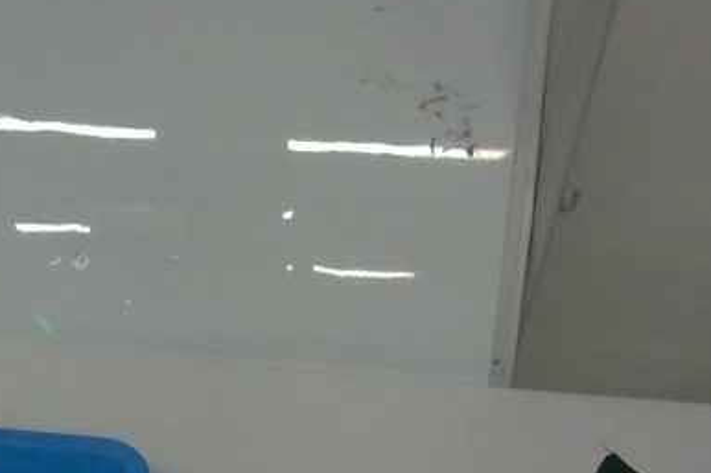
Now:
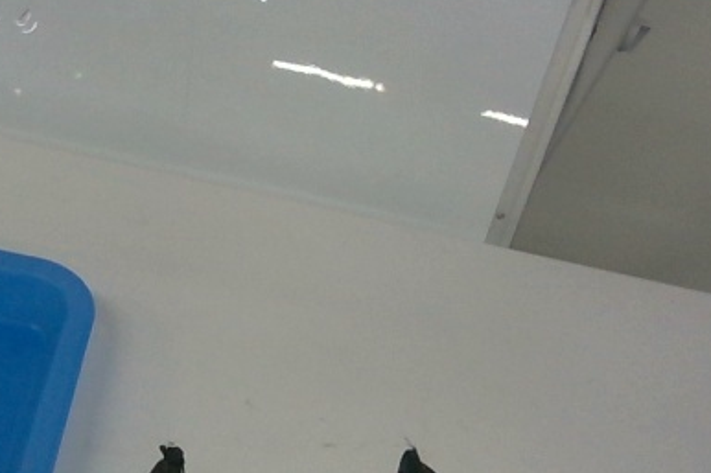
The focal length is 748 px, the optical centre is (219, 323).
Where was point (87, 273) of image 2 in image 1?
[142, 448]
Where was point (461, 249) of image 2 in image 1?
[465, 394]
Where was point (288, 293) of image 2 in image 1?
[314, 447]
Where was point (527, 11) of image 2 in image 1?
[477, 195]
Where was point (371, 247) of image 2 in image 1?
[384, 401]
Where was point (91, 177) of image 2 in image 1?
[140, 373]
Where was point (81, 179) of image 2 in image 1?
[132, 376]
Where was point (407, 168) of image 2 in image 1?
[406, 332]
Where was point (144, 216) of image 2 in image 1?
[186, 398]
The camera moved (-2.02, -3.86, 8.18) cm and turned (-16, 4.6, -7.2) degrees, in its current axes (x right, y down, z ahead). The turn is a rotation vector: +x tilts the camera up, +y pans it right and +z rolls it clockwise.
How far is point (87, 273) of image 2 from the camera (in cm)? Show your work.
Match in image 1: (142, 448)
Lens distortion: small
Corrected for the turn = (142, 448) rotated by (16, -4.6, 7.2) degrees = (79, 224)
Disparity in y = 224 − 273 = -49 px
Pixels from centre = 224 − 323 = -99 px
Depth = (focal length × move down − pixels from centre × move ahead) ÷ disparity = (748 × (-3.86) − (-99) × 8.18) ÷ (-49) = (-2887.28 − (-809.82)) ÷ (-49) = -2077.46 ÷ (-49) = 42.4 cm
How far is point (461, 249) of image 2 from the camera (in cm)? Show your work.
Match in image 1: (465, 394)
Lens distortion: small
Corrected for the turn = (465, 394) rotated by (16, -4.6, 7.2) degrees = (404, 211)
Disparity in x = 404 − 461 = -57 px
Pixels from centre = 404 − 219 = 185 px
Depth = (focal length × move right − pixels from centre × move ahead) ÷ disparity = (748 × (-2.02) − 185 × 8.18) ÷ (-57) = (-1510.96 − 1513.3) ÷ (-57) = -3024.26 ÷ (-57) = 53.1 cm
